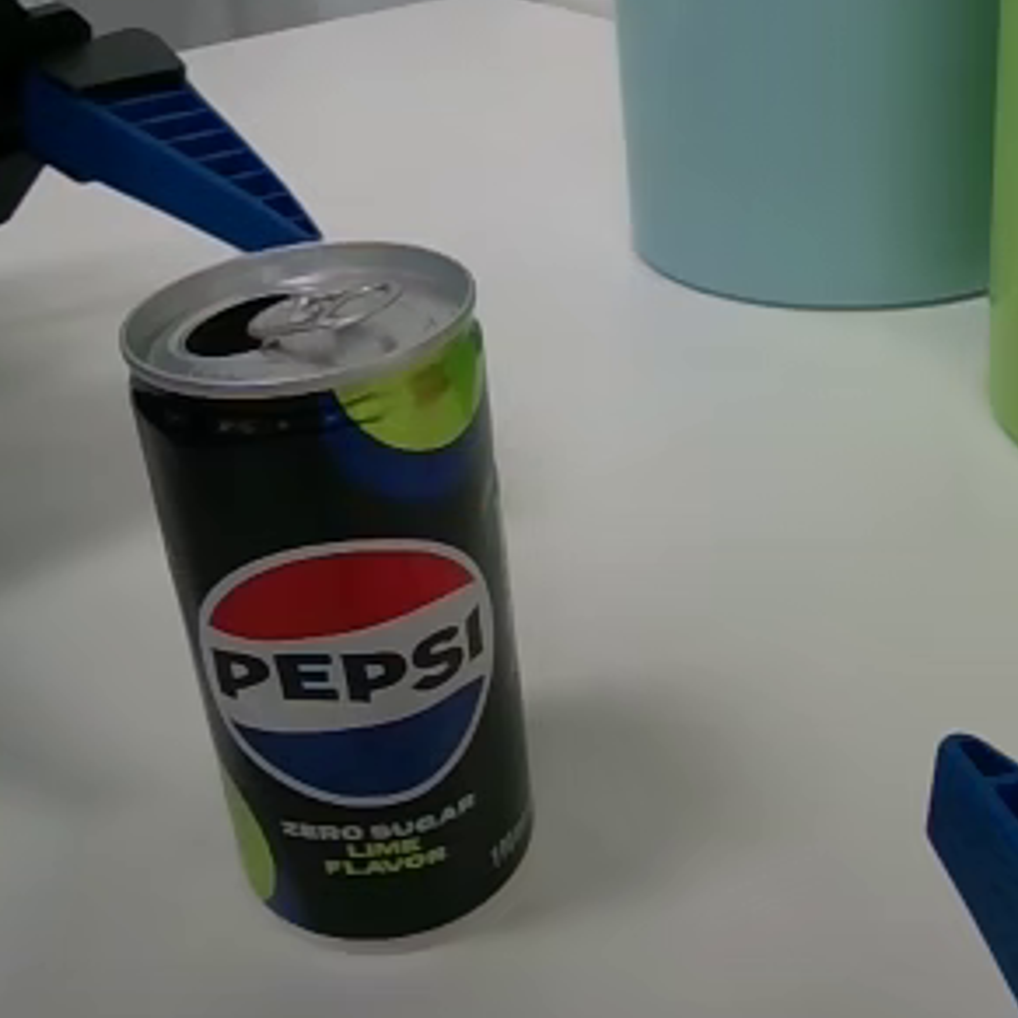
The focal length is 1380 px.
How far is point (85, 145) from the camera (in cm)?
32.8
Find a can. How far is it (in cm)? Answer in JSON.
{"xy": [323, 474], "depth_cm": 18.2}
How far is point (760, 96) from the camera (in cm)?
40.0
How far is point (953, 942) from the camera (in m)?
0.21
